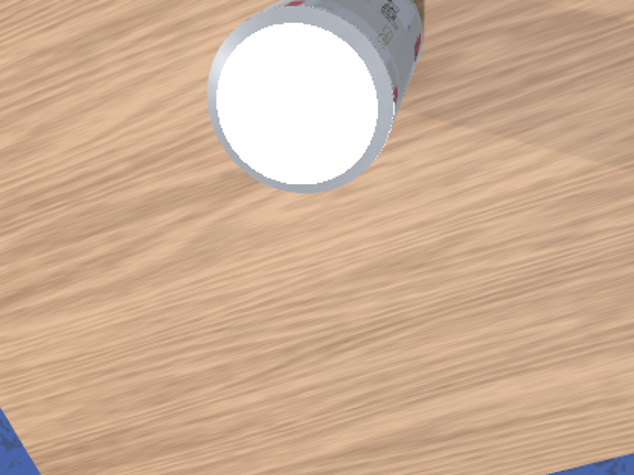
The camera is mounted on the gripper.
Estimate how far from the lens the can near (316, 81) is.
245 millimeters
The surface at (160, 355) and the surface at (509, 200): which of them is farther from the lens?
The surface at (160, 355)
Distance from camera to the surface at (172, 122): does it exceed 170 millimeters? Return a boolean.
True
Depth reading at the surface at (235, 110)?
252 millimeters
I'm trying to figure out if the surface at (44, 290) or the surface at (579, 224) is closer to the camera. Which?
The surface at (579, 224)
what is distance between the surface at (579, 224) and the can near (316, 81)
184 millimeters
